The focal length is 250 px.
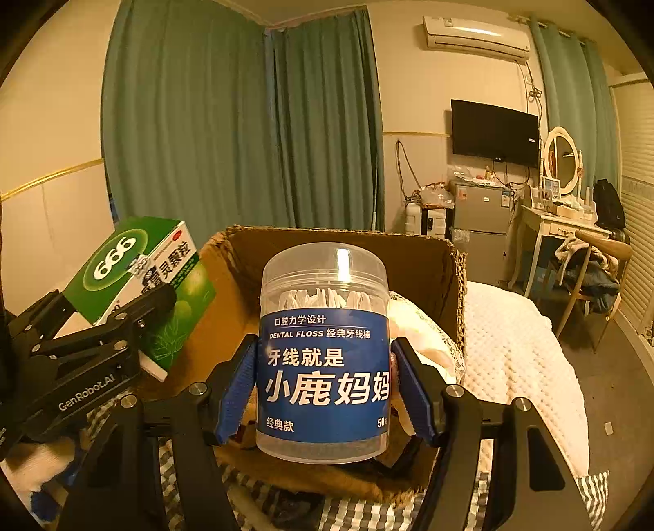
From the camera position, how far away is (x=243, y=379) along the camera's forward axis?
87 millimetres

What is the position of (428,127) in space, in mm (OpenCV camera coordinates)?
(765, -1105, 1562)

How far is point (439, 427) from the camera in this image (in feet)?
0.198

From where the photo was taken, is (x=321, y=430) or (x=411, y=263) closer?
(x=321, y=430)

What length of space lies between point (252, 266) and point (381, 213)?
1847mm

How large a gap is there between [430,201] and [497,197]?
46.3cm

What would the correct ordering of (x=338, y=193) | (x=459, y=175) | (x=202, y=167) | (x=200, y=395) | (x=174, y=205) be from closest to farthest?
1. (x=200, y=395)
2. (x=174, y=205)
3. (x=202, y=167)
4. (x=459, y=175)
5. (x=338, y=193)

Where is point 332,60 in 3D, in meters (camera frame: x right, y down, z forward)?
(0.049, -1.830, 1.583)

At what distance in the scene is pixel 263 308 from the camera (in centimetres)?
10.8

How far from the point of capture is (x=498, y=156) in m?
1.389

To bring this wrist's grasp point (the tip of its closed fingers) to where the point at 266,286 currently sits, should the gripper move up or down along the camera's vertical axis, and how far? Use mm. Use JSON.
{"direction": "up", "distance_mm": 31}

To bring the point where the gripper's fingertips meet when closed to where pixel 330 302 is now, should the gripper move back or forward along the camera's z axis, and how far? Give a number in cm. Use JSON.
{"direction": "back", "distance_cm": 3.6}

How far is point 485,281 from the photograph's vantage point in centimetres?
153.3

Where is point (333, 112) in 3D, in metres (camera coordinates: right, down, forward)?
(0.052, -1.359, 1.812)

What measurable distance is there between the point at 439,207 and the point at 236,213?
1372 mm

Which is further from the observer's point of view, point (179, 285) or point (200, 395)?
point (179, 285)

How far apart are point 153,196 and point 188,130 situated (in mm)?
452

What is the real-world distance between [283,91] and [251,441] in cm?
244.2

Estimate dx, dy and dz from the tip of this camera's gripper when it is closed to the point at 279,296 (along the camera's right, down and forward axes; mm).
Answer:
(-20, -27, -28)

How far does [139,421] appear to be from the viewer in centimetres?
5.3

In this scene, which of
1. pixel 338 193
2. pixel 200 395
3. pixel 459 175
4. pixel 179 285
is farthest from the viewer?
pixel 338 193

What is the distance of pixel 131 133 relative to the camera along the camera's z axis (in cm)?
79.3

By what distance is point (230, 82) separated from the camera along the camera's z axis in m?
1.333

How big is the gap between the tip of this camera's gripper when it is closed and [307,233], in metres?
0.154

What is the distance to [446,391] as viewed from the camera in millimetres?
71

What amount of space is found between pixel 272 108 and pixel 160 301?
7.537 ft
